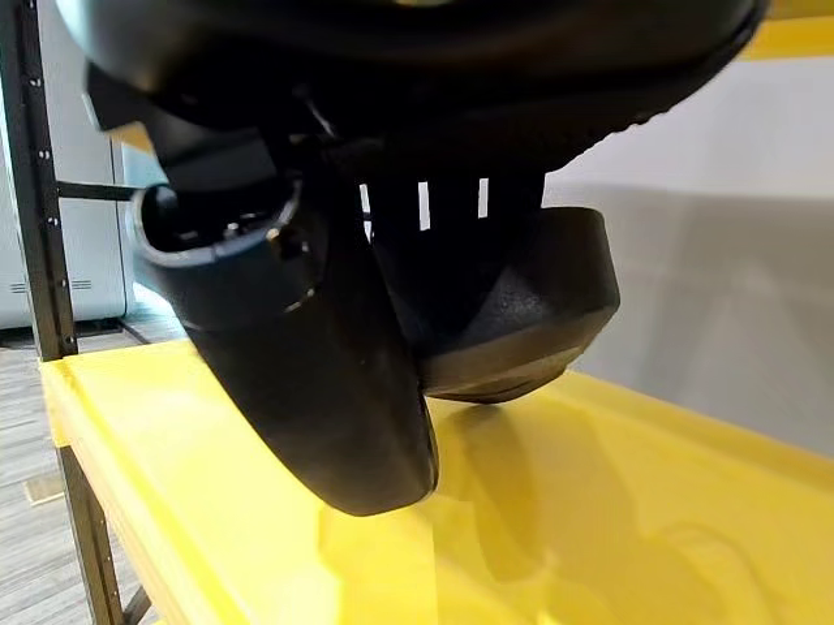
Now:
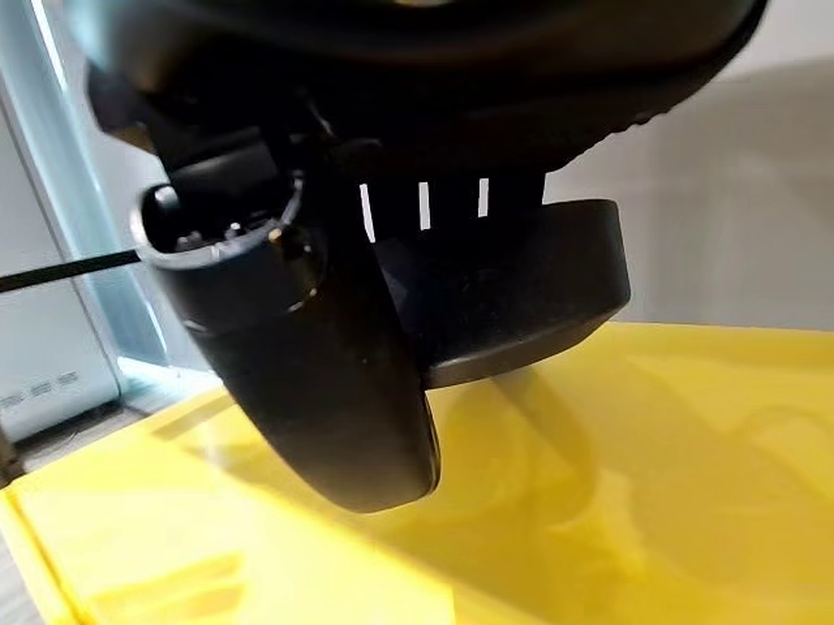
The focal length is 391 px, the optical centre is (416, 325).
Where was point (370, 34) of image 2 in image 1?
on the gripper
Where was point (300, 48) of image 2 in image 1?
on the gripper
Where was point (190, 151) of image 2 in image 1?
on the gripper
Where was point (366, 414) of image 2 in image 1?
on the gripper
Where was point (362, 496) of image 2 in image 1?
on the gripper
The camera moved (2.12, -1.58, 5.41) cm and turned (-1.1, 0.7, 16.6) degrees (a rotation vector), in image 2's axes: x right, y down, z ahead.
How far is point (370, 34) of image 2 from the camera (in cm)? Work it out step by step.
In image 1: it moves with the camera, so can't triangulate
Estimated depth ≈ 5.2 cm
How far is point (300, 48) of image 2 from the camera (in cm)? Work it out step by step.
In image 1: it moves with the camera, so can't triangulate
Estimated depth ≈ 5.2 cm
